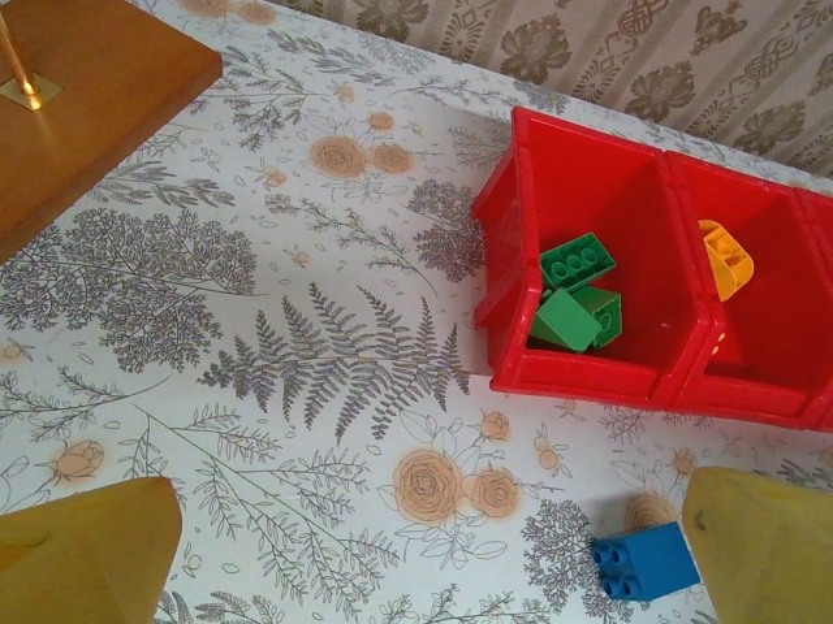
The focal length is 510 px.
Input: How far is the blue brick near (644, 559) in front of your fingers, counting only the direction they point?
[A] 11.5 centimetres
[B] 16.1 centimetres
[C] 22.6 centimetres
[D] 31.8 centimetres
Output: [A] 11.5 centimetres
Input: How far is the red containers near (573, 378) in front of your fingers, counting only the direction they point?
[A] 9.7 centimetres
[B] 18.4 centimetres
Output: [B] 18.4 centimetres
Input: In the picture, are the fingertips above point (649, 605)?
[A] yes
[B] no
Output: [A] yes
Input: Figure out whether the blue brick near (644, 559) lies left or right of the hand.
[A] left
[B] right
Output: [B] right
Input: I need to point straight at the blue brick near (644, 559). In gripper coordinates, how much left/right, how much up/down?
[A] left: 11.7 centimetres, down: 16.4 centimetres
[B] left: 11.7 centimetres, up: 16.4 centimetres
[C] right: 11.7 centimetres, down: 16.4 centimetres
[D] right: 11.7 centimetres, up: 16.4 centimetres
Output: [C] right: 11.7 centimetres, down: 16.4 centimetres
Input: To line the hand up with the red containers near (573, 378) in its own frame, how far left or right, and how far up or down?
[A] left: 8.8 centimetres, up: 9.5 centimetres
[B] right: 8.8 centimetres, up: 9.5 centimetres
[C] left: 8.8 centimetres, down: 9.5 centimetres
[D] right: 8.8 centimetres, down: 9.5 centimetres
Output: [D] right: 8.8 centimetres, down: 9.5 centimetres
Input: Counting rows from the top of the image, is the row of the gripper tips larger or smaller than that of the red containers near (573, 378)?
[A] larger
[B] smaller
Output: [A] larger
